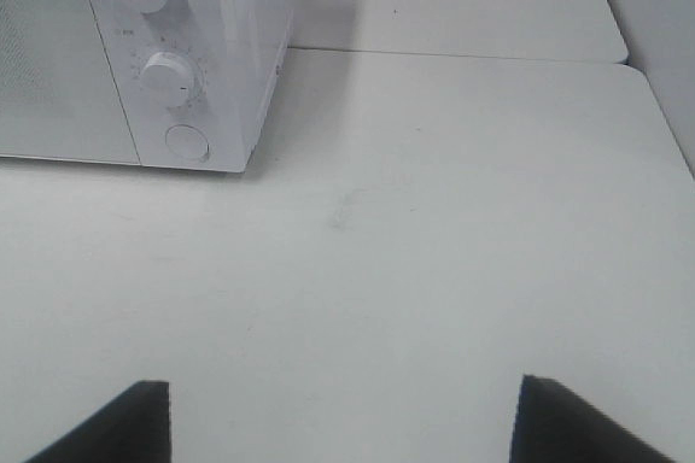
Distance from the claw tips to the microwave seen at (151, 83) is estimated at 39.3 cm.
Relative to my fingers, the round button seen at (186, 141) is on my left.
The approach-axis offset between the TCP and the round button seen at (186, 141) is 41.0 cm.
